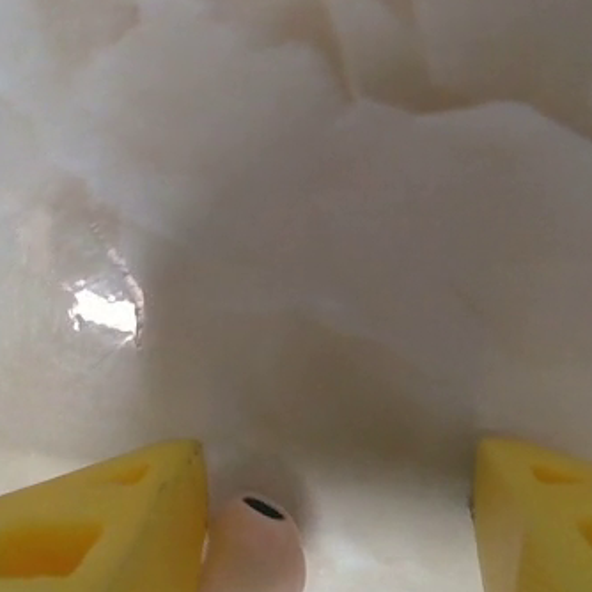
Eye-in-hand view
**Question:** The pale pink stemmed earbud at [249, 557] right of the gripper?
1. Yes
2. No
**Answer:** 2

